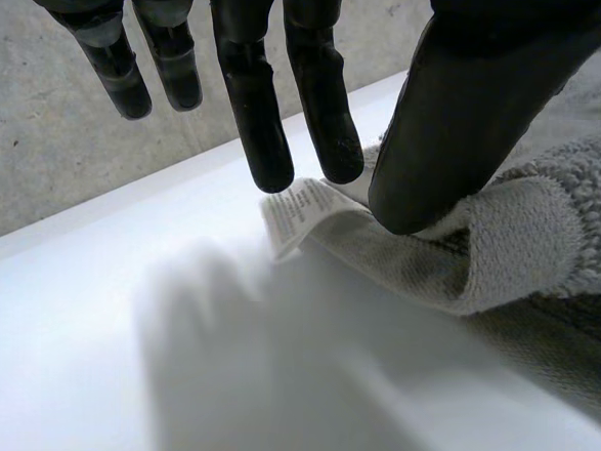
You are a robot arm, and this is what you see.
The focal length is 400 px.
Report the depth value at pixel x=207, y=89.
59.2 cm
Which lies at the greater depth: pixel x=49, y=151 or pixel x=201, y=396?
pixel x=49, y=151
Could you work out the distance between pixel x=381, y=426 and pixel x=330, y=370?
4.3 cm
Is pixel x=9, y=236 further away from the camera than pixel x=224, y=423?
yes
